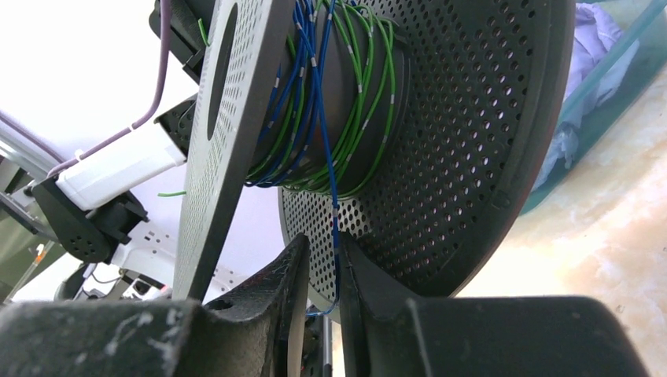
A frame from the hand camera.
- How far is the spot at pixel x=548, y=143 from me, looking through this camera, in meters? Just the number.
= 0.089
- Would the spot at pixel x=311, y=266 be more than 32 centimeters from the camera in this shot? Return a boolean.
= false
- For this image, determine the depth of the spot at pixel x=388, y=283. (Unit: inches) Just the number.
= 3.5
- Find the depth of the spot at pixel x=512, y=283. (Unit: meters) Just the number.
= 0.363
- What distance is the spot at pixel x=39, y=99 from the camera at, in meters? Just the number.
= 0.688
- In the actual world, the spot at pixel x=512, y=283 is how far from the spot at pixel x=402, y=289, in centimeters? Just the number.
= 33.8
